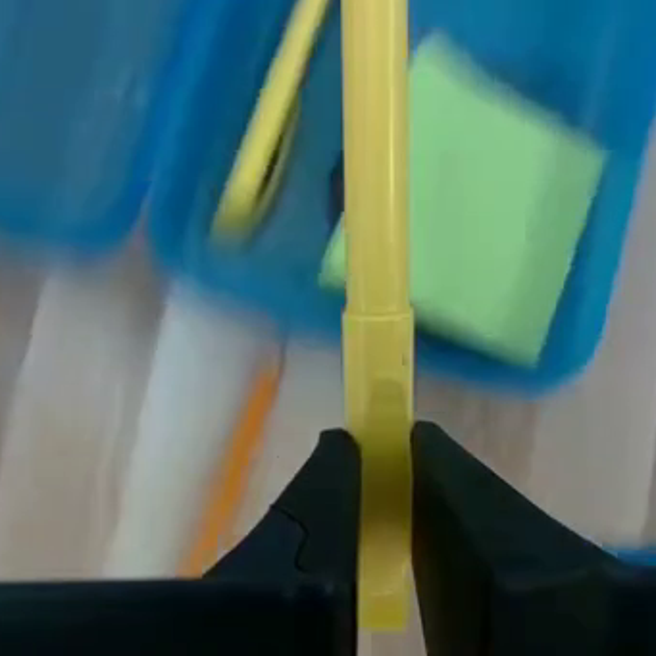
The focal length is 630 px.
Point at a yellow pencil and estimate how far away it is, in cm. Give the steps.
Position in the image: (372, 226)
Edges: (342, 314), (411, 313)
Span in the image = sqrt((411 - 342)**2 + (314 - 313)**2) = 69 px
Physical span ~ 1.1 cm
Distance from the camera = focal length * physical span / span in the image = 630 * 1.1 / 69 = 10.0 cm
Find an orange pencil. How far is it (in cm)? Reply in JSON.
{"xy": [233, 458], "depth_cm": 21.3}
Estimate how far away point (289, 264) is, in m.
0.218
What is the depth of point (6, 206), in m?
0.216
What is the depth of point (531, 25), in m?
0.233
